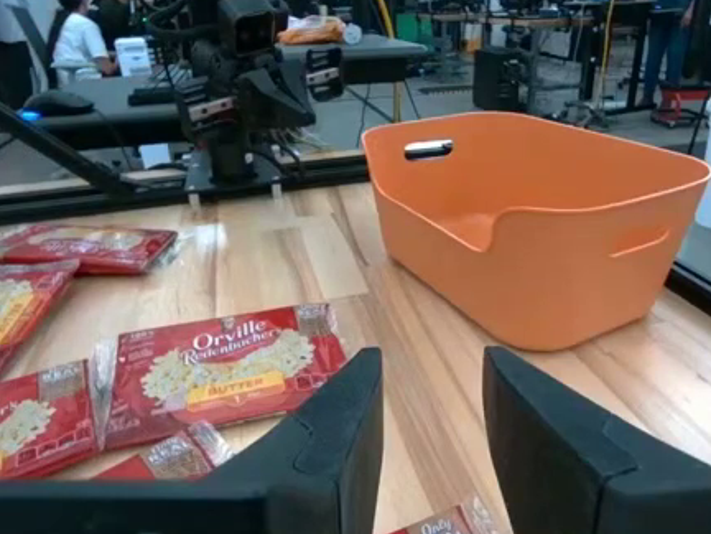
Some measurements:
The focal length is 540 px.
| sensor-to-point at column 408, row 358 distance | 15.6 in. |
| the point at column 492, row 188 depth (from camera) | 22.3 in. |
| greater camera distance (the point at column 193, row 76, the point at column 134, row 341) | The point at column 193, row 76. |
| sensor-to-point at column 670, row 297 distance | 17.5 in. |
| far object the point at column 588, row 445 vs the point at column 264, row 2 | The point at column 264, row 2. |
